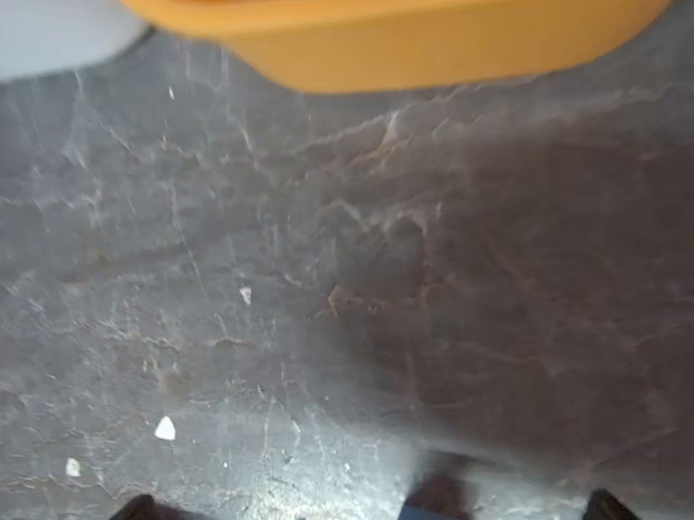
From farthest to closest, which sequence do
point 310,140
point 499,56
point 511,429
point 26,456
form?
point 26,456 > point 310,140 > point 511,429 > point 499,56

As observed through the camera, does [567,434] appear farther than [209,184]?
No

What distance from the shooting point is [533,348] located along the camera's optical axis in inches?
5.12

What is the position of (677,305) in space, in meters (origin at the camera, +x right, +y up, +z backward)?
(0.094, -0.012, -0.119)

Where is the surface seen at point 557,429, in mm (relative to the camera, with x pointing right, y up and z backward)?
(63, -48, -127)

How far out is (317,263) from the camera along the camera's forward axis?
15.3 centimetres

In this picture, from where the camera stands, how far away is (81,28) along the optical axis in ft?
0.50

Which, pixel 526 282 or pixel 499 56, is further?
pixel 526 282

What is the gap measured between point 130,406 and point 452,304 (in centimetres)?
13.1

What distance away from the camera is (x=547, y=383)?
0.13 m

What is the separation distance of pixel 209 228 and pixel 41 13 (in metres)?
0.08

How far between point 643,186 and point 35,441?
0.24 metres

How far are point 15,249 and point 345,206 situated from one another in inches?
5.95

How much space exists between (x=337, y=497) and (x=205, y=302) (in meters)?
0.08

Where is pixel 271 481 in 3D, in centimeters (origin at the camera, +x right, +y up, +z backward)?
(-2.6, -7.4, -15.5)

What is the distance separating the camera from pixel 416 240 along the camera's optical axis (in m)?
0.14

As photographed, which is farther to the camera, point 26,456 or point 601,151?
point 26,456

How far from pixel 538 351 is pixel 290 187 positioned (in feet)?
0.32

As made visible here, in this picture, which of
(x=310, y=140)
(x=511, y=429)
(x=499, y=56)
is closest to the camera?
(x=499, y=56)

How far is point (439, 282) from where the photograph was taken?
0.459ft

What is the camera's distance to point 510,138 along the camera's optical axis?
0.14m

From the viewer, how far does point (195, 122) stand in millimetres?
171

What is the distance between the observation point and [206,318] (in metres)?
0.17
